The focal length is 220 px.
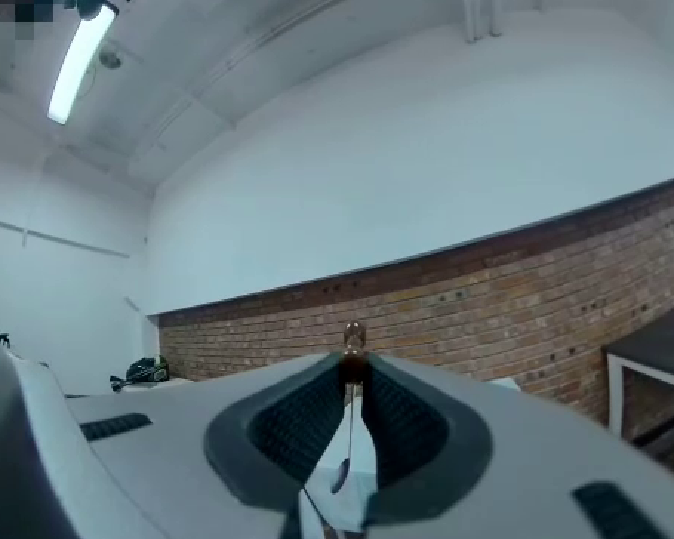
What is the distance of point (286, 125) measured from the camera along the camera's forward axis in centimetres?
147.4

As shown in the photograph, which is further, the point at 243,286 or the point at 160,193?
the point at 160,193

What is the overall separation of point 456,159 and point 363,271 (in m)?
0.77

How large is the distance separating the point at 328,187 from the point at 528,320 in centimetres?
125.2

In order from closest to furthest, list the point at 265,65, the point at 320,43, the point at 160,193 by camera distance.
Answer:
the point at 320,43, the point at 265,65, the point at 160,193

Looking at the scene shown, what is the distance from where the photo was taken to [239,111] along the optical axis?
1702mm

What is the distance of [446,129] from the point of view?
95.7 cm

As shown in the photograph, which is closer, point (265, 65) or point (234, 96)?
point (265, 65)

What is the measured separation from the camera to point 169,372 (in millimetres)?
2066

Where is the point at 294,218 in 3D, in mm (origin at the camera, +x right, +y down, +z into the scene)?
(-261, -305, 1310)

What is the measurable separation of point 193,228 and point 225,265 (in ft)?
2.19

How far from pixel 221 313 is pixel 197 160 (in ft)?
5.35

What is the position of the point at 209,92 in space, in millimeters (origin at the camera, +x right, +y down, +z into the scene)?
(-1143, -1505, 1462)

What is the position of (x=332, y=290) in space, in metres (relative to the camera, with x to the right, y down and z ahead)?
(-0.027, 0.126, 1.303)

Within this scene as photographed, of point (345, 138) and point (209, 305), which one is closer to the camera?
point (345, 138)

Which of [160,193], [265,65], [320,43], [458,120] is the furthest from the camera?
[160,193]

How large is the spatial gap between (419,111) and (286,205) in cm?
97.7

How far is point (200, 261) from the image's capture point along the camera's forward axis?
171.0cm

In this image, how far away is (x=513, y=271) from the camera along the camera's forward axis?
2.902 ft

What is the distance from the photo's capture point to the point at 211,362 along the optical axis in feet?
5.70

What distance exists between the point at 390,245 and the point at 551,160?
0.91m

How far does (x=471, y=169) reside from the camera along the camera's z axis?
890 millimetres

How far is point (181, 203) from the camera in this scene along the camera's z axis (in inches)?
80.02
